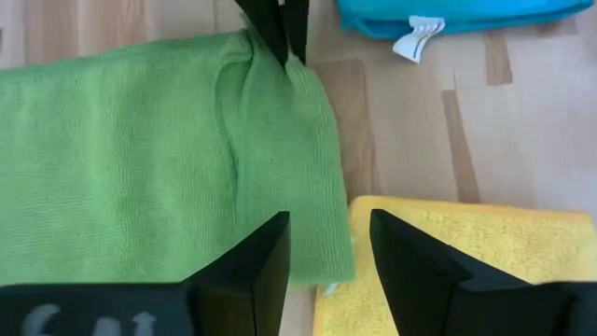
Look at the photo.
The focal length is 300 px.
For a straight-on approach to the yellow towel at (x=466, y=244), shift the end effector 0.082 m right and 0.039 m down.
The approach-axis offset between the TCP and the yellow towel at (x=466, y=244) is 0.046 m.
